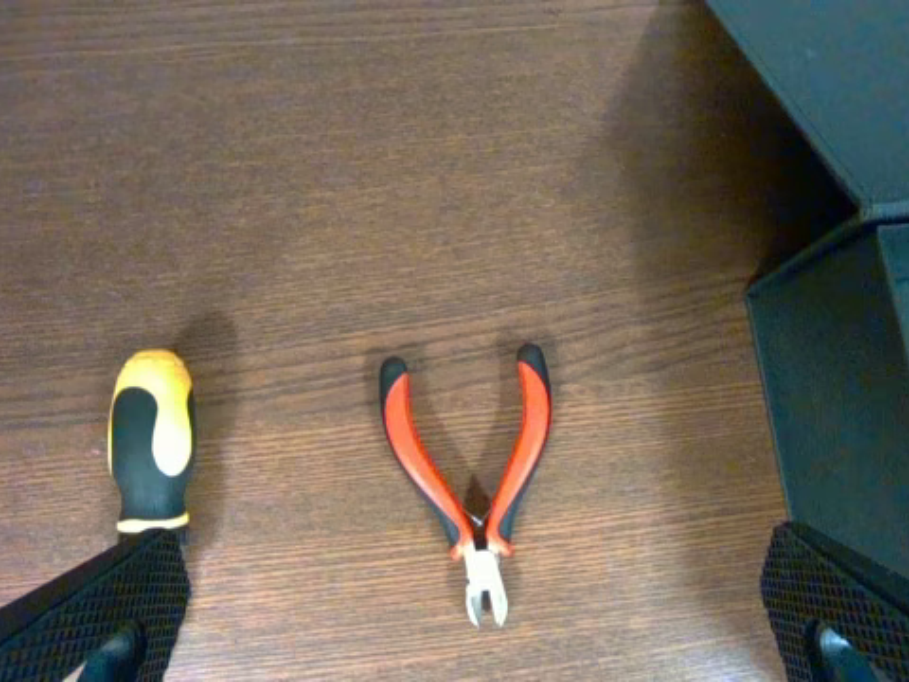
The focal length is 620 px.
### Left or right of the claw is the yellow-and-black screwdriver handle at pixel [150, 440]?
Left.

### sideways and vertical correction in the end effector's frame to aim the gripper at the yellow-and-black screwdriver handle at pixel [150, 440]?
11.8 centimetres to the left; 5.7 centimetres down.

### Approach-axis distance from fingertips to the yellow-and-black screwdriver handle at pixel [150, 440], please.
11.1 centimetres.

